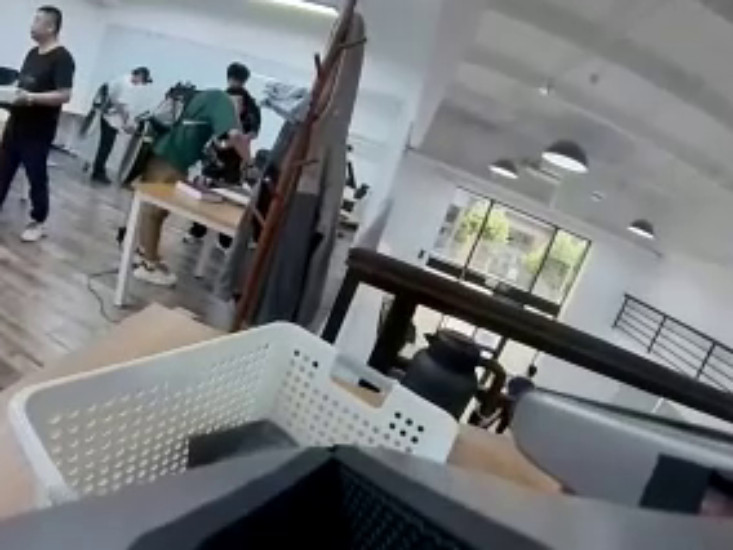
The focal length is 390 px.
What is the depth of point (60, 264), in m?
2.29
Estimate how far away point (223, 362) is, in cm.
39.7
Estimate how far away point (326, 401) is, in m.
0.46
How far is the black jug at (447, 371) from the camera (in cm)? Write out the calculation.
True span ~ 11.7 cm
Edges: (423, 350), (474, 394)
Span in pixels = sqrt((474 - 423)**2 + (394 - 350)**2) = 67 px
Depth = focal length * true span / span in pixels = 390 * 11.7 / 67 = 68.1 cm
